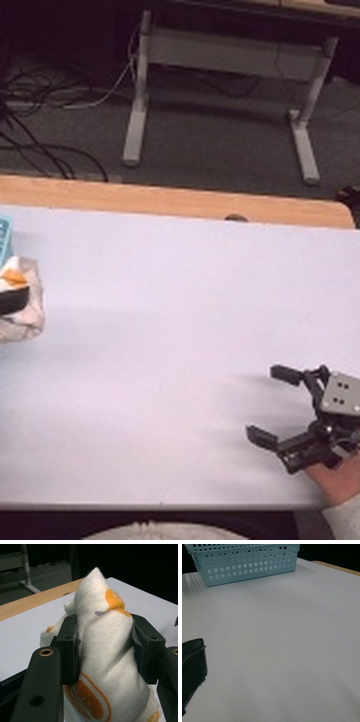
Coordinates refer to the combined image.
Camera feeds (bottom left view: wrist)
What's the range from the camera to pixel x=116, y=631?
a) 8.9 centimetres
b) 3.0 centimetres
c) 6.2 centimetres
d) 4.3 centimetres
a)
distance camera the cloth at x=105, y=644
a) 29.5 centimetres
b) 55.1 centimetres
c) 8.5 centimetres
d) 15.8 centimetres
c)
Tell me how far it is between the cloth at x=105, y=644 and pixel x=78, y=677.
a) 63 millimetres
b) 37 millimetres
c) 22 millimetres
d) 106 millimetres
c)
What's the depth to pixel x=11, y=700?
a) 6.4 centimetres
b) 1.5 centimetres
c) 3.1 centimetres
a)
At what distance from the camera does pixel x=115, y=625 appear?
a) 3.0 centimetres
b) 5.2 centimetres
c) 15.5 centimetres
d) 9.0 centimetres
d)
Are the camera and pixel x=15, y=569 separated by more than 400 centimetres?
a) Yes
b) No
b)
